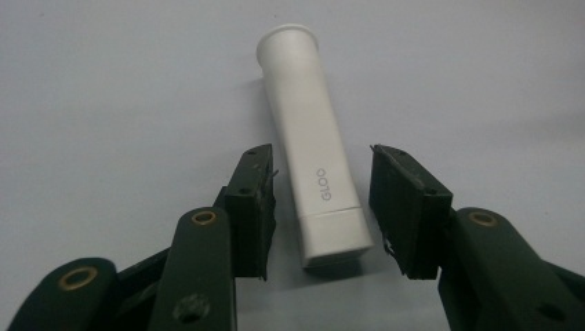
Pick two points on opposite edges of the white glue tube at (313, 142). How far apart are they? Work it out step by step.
True size ~ 1.9 cm
Opposite edges: (285, 149), (340, 137)
Size in pixels = sqrt((340 - 285)**2 + (149 - 137)**2) = 56 px
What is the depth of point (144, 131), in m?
0.12
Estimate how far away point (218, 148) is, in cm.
12.0
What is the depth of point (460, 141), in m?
0.12
